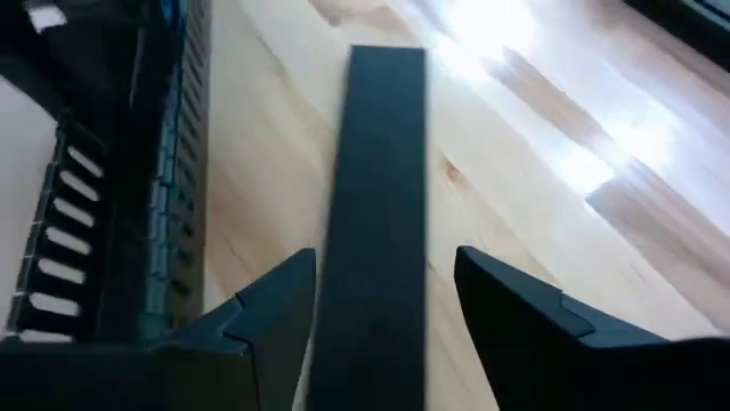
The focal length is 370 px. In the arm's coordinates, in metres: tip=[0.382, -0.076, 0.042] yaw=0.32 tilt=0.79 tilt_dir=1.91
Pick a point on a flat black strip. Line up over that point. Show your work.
Flat black strip: pixel (376, 195)
Spot straight below the gripper: (391, 306)
Gap right in the image ≈ -0.006 m
Gap up in the image ≈ 0.058 m
Image right, in the arm's axes = (cos(yaw), sin(yaw)) = (cos(0.32), sin(0.32)) = (0.949, 0.315)
Image up, in the arm's axes = (-sin(yaw), cos(yaw)) = (-0.315, 0.949)
Move = gap right × image right + gap up × image up = -0.006 × (0.949, 0.315) + 0.058 × (-0.315, 0.949) = (-0.024, 0.053) m
Goal = tip + move = (0.382, -0.076) + (-0.024, 0.053) = (0.358, -0.023) m
Distance to move = √((-0.024)² + 0.053²) = 0.058 m
Lined up already (within 0.02 m)? 0.058 ≥ 0.02, so no
